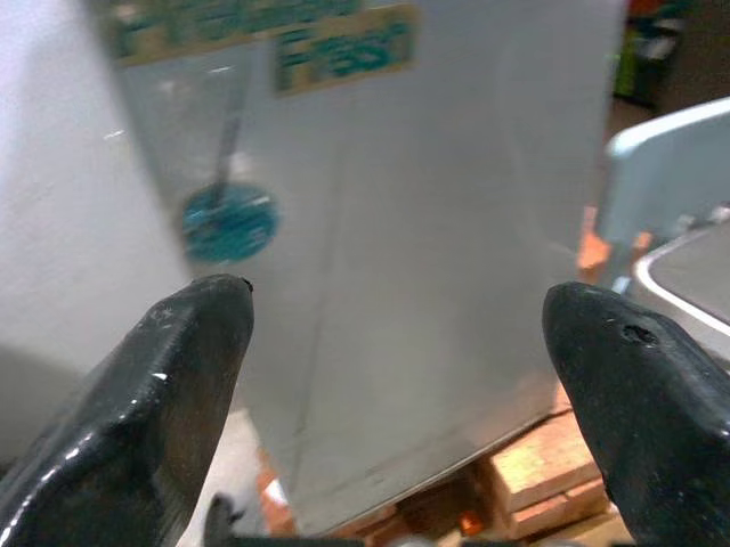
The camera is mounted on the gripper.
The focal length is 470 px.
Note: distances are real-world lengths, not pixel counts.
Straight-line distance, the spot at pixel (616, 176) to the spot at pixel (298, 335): 44.4 centimetres.
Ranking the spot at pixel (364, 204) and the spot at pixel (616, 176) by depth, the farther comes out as the spot at pixel (616, 176).
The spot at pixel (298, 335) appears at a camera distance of 44.1 centimetres.
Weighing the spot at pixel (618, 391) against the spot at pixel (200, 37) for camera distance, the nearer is the spot at pixel (618, 391).
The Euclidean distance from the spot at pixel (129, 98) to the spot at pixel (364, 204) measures 18.6 centimetres.
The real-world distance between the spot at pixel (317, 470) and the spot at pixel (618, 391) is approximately 54.8 centimetres.
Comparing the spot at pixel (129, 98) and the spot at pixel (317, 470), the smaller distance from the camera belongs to the spot at pixel (129, 98).
